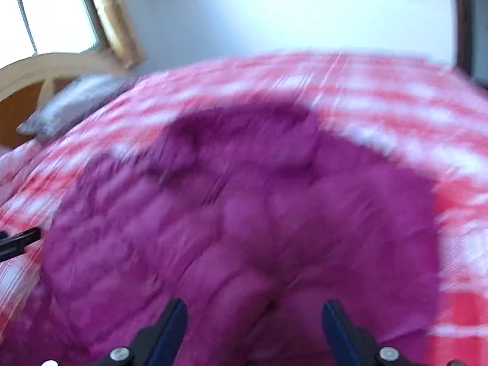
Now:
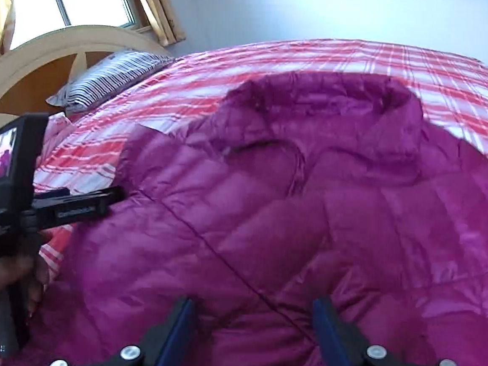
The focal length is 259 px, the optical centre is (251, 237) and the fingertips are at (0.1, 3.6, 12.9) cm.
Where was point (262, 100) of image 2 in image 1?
[193, 129]
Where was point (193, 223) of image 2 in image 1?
[130, 236]
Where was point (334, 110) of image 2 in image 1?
[251, 131]
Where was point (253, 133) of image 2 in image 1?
[182, 158]
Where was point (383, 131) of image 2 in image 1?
[282, 146]
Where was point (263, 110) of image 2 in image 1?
[195, 136]
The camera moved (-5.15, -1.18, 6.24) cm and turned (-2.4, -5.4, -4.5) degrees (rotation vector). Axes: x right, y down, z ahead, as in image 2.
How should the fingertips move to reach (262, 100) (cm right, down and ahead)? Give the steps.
Match in image 1: (193, 129)
Lens distortion: too large to triangulate
Depth by eye ≈ 29.5 cm
Right of the camera ≈ 1.4 cm
Down from the camera ≈ -17.3 cm
From the fingertips = (right, down, depth) − fingertips = (1.4, -17.3, 29.5) − (0.1, 3.6, 12.9) = (1.3, -20.9, 16.6) cm
Between the fingers? no
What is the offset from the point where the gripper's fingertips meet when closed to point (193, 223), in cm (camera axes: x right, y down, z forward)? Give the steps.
Match in image 1: (130, 236)
Lens distortion: too large to triangulate
Depth by eye ≈ 17.0 cm
Right of the camera = (x − centre x) × depth ÷ focal length = (193 − 251) × 17.0 ÷ 259 = -3.8 cm
Down from the camera = (y − centre y) × depth ÷ focal length = (223 − 237) × 17.0 ÷ 259 = -0.9 cm
From the fingertips = (right, down, depth) − fingertips = (-3.8, -0.9, 17.0) − (0.1, 3.6, 12.9) = (-3.9, -4.5, 4.1) cm
Between the fingers? no
